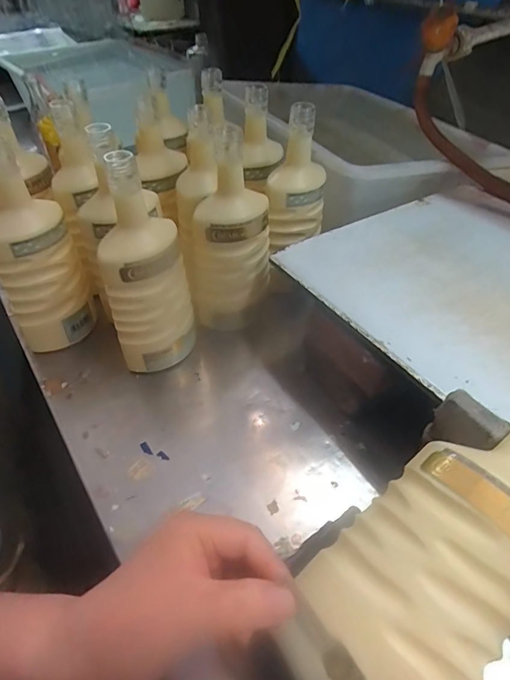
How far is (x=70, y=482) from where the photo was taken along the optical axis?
998 millimetres

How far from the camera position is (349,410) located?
18.61 inches

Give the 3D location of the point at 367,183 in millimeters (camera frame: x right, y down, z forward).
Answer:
(164, -227, 584)

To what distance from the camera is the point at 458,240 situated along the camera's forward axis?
0.54 m

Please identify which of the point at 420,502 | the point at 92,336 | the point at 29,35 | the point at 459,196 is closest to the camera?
the point at 420,502

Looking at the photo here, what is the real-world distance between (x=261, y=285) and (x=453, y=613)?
41.5 cm

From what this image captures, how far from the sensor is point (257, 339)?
1.917ft

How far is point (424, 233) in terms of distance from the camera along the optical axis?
551 mm

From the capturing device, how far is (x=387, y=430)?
0.45 metres

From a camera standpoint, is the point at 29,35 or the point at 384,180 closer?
the point at 384,180

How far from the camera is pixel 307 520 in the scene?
400 millimetres

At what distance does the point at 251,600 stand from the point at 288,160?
0.49 metres

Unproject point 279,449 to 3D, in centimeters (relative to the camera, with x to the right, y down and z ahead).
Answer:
(2.7, 12.4, 45.3)

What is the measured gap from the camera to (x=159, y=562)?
0.734ft

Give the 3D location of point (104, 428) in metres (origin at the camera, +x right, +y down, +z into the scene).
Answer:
(-0.176, 0.104, 0.471)

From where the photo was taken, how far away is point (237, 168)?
1.500 ft

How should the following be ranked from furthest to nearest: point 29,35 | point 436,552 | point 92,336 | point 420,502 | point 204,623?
point 29,35
point 92,336
point 420,502
point 436,552
point 204,623

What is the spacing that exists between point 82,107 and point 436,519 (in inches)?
25.82

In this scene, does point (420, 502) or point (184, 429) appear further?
point (184, 429)

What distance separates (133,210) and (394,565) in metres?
0.38

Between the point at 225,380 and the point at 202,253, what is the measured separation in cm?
16.7

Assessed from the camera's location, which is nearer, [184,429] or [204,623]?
[204,623]

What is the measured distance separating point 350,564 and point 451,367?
208 millimetres
